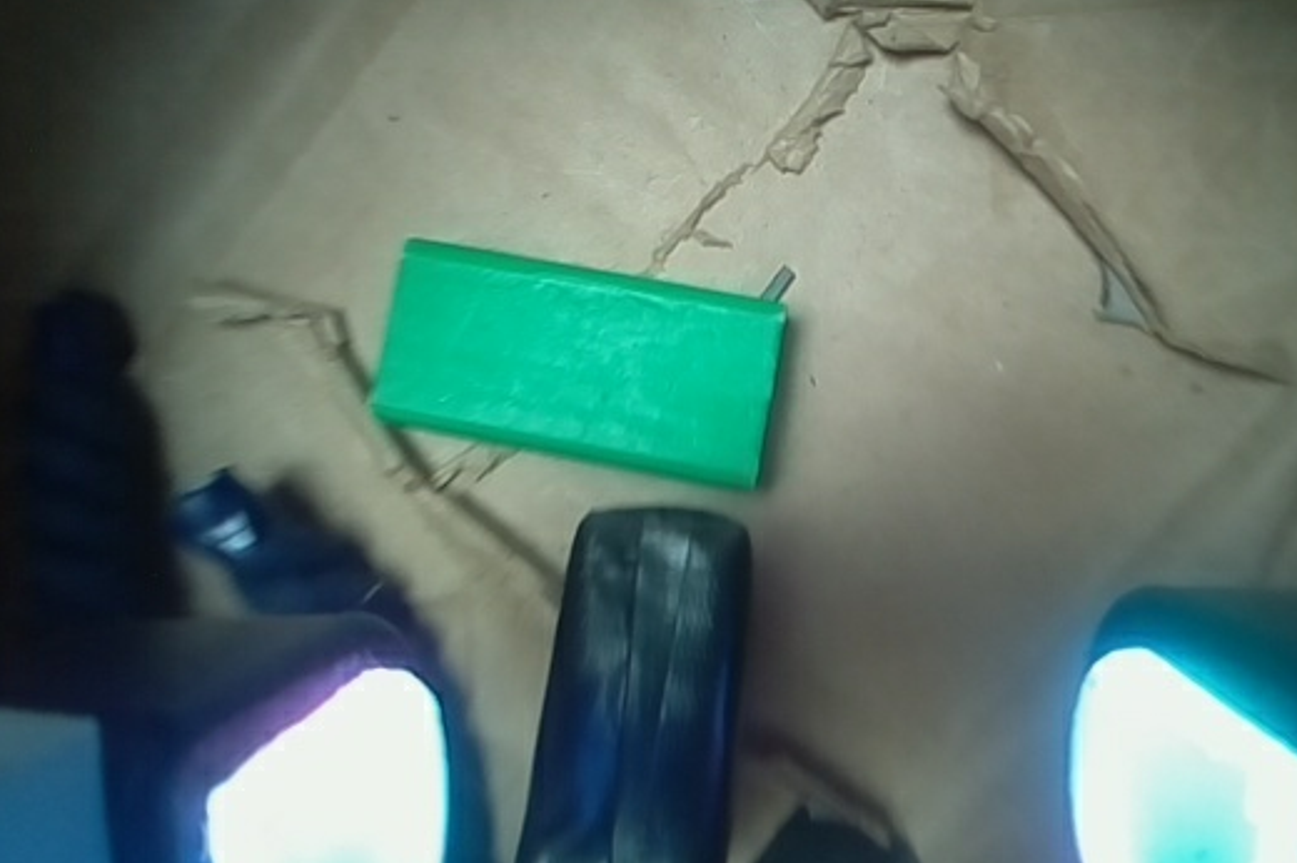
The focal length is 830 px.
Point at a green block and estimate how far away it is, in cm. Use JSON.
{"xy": [639, 372], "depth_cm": 12.2}
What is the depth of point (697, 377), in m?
0.121
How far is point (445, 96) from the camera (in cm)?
14.0
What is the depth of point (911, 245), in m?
0.133
